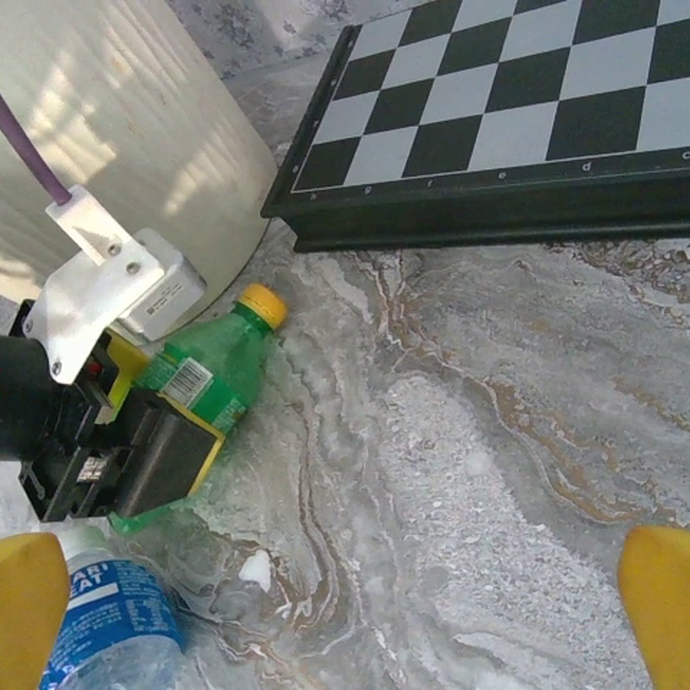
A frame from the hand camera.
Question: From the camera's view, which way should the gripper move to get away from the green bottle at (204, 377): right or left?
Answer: right

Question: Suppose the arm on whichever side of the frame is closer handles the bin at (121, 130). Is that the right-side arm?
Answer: no

